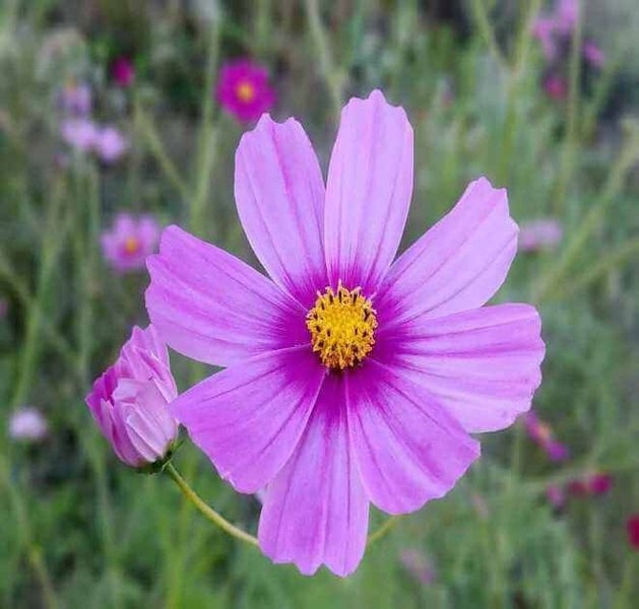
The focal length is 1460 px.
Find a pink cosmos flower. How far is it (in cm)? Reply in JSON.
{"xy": [345, 335], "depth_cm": 23.7}
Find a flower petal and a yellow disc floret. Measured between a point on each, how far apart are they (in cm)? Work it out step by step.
Flower petal: pixel (367, 192), depth ≈ 22.9 cm
Yellow disc floret: pixel (341, 327), depth ≈ 23.6 cm
Difference in the image plane ≈ 2.2 cm
Depth difference = 23.6 − 22.9 = 0.7 cm
Distance = √(difference in the image plane² + depth difference²) = √(2.2² + 0.7²) = 2.3 cm
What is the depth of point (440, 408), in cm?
21.5
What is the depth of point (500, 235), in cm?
22.1
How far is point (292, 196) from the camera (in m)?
0.230
